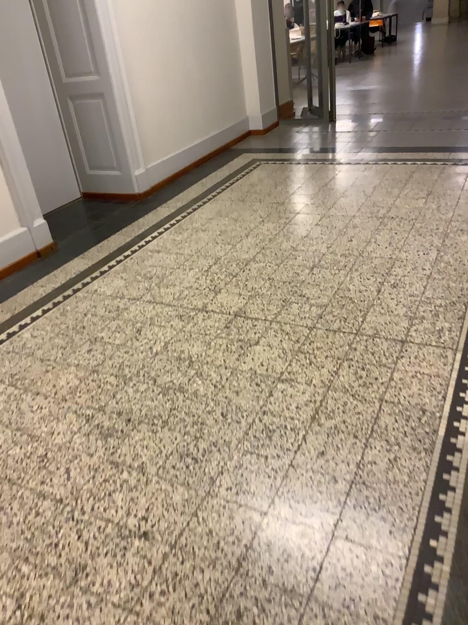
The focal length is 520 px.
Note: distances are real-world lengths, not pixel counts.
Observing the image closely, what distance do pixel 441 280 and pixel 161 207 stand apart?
7.84 feet

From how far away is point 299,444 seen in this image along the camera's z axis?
176cm

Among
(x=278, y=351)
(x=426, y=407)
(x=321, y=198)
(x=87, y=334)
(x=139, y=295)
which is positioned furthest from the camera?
(x=321, y=198)

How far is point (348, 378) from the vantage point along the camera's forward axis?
204 cm

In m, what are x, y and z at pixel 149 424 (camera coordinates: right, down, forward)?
(-0.31, 0.44, 1.94)

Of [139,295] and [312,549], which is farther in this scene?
[139,295]

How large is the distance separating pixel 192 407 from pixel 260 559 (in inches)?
27.6

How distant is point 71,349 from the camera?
8.13 feet

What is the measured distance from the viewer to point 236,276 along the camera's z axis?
117 inches

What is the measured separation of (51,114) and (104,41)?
30.5 inches

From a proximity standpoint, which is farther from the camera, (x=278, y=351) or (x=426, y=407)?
(x=278, y=351)

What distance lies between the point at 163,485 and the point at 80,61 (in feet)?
11.8

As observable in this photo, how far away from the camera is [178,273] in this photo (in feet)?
10.1

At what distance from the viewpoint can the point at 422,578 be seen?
1309 millimetres

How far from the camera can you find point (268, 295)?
2.71 metres

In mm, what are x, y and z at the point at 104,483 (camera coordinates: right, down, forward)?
(-420, 582, 1701)

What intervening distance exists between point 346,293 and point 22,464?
1.68 metres

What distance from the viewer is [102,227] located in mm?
4004

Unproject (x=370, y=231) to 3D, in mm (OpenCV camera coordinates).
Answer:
(880, -471, 3314)

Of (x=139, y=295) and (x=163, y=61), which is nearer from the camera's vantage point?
(x=139, y=295)

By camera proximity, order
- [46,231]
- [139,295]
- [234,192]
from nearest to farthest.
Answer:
[139,295] → [46,231] → [234,192]

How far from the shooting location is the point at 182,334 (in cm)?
247

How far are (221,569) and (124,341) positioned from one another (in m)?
1.31
